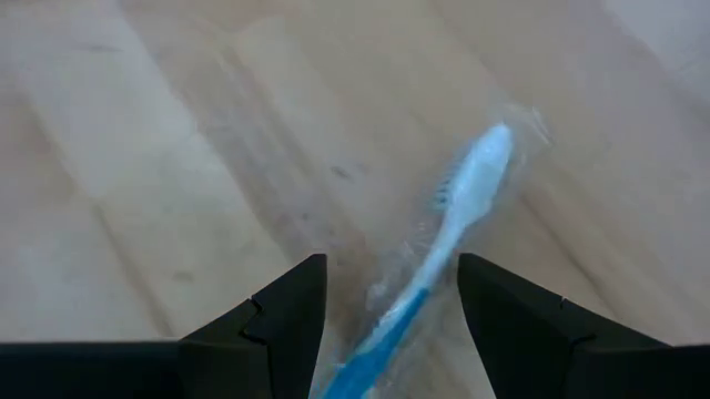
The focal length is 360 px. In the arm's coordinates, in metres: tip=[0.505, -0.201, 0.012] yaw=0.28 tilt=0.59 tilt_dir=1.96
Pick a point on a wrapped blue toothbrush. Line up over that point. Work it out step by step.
Wrapped blue toothbrush: at (444, 244)
Going straight down, the gripper lands at: (390, 267)
Gap right in the image ≈ 0.016 m
Gap up in the image ≈ 0.007 m
Image right, in the arm's axes = (cos(yaw), sin(yaw)) = (cos(0.28), sin(0.28)) = (0.961, 0.276)
Image up, in the arm's axes = (-sin(yaw), cos(yaw)) = (-0.276, 0.961)
Move = gap right * image right + gap up * image up = 0.016 * (0.961, 0.276) + 0.007 * (-0.276, 0.961) = (0.013, 0.011) m
New position = tip + move = (0.505, -0.201) + (0.013, 0.011) = (0.518, -0.190) m
Distance to move = sqrt(0.013^2 + 0.011^2) = 0.017 m
Lined up already (within 0.02 m)? 0.017 < 0.02, so yes
